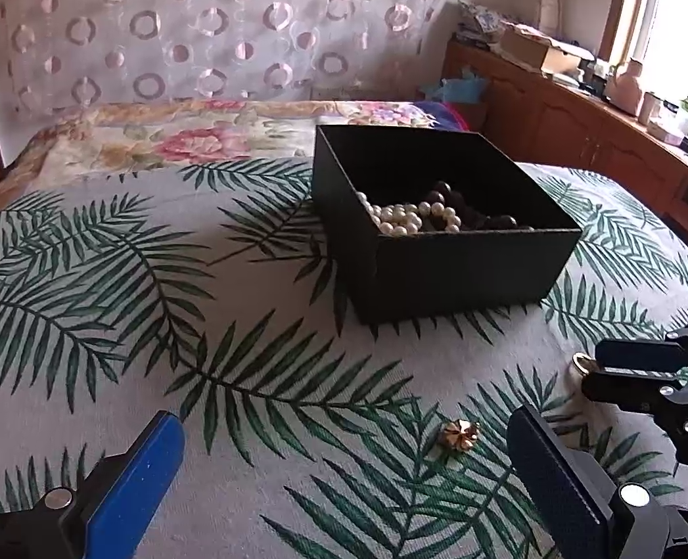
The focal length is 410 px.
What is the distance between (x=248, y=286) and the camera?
215 mm

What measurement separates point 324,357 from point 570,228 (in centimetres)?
15.6

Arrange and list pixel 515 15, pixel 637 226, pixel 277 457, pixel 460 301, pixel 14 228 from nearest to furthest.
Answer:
pixel 277 457
pixel 460 301
pixel 14 228
pixel 637 226
pixel 515 15

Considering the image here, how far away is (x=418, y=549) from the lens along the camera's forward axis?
123 millimetres

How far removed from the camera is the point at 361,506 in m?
0.135

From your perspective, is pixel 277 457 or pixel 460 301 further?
pixel 460 301

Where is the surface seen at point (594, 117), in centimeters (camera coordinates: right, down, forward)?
(95.0, -63.2, 123.9)

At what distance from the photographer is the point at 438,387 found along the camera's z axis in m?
0.180

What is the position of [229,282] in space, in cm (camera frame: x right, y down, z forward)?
(-6.3, 0.1, 21.5)

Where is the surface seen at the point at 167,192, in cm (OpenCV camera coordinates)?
(-13.1, -6.6, 27.8)

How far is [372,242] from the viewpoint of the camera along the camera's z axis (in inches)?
6.80

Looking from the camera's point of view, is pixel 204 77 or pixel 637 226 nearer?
pixel 637 226

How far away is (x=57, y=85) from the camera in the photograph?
4.732 ft

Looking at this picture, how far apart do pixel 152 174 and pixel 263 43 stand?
1.800 m

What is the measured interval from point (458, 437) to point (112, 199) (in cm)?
28.1

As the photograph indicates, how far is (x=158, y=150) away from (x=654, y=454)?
1122 millimetres

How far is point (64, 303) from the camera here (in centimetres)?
18.7

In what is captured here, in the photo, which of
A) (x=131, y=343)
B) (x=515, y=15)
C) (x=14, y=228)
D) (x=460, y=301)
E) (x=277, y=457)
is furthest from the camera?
(x=515, y=15)

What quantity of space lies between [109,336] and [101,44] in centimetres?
197.7

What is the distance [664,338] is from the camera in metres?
0.225

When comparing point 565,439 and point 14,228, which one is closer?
point 565,439

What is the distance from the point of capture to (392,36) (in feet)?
6.051

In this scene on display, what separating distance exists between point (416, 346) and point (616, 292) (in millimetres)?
181
